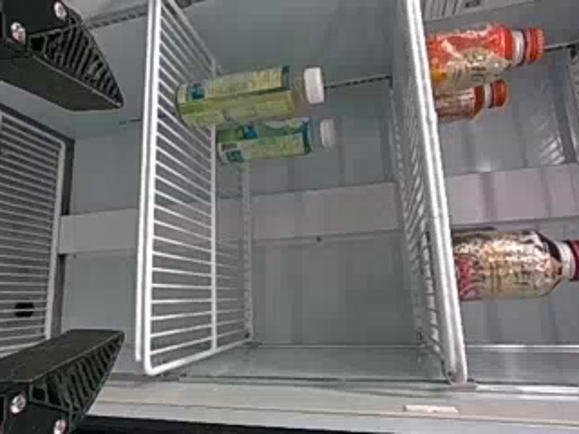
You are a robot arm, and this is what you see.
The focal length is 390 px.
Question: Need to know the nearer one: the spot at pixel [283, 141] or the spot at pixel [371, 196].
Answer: It looks like the spot at pixel [283, 141] is nearer.

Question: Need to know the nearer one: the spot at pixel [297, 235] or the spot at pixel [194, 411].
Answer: It looks like the spot at pixel [194, 411] is nearer.

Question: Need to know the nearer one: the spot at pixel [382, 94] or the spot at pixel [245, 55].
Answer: It looks like the spot at pixel [245, 55] is nearer.

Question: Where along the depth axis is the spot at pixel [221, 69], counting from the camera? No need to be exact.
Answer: That's 646 mm.

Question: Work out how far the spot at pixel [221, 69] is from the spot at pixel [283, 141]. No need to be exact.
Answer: Approximately 185 mm.

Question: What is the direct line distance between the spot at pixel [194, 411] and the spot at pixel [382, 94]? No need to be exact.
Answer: About 617 mm.

